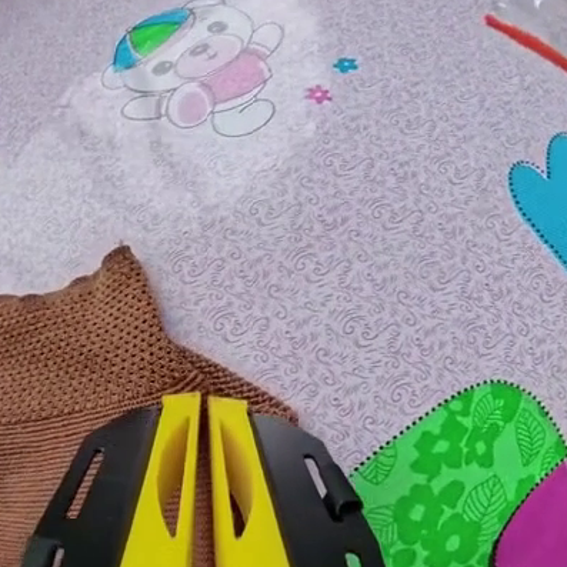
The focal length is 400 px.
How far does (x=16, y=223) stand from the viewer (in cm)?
20.9

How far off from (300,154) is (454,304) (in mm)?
106

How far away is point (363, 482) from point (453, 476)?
0.142ft

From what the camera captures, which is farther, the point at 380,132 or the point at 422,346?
the point at 380,132

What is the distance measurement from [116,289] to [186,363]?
0.168 feet

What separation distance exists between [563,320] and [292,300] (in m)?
0.14

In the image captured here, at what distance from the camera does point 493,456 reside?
0.17 m

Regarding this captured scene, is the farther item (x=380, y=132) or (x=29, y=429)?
(x=380, y=132)

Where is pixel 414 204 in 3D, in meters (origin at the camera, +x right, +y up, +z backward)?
(0.066, 0.041, -0.201)

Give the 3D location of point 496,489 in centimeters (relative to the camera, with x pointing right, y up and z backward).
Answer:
(10.5, -8.8, -16.0)

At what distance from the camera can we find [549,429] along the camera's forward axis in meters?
0.17

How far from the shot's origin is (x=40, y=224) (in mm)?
207

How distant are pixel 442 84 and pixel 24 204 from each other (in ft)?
0.84

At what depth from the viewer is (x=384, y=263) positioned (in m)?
0.19

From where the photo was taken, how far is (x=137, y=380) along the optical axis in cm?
16.6

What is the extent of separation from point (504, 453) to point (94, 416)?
19.6 centimetres

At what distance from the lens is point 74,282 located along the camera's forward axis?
0.19m

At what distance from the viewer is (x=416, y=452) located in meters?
0.17

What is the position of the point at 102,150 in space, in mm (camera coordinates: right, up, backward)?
(-102, 83, -220)

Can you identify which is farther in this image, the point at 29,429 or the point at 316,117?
the point at 316,117

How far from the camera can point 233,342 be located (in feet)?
0.60
